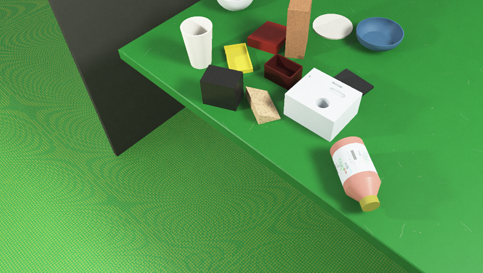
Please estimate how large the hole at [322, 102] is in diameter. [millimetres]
~27 mm.
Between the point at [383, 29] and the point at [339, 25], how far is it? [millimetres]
~101 mm.
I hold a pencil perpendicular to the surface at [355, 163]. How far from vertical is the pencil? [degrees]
~16°.
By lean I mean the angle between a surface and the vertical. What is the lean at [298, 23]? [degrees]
~0°.
